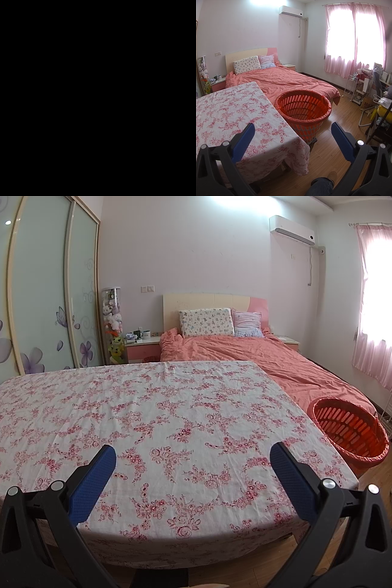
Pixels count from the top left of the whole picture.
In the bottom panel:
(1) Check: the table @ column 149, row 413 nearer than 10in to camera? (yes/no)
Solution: no
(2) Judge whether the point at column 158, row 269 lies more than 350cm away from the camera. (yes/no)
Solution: no
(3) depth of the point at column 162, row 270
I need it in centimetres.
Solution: 203.3cm.
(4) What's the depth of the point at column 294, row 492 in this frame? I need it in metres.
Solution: The depth is 0.077m.
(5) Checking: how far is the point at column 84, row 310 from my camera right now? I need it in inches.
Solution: I'd estimate 66.2in.
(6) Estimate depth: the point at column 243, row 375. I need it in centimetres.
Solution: Roughly 58.7cm.
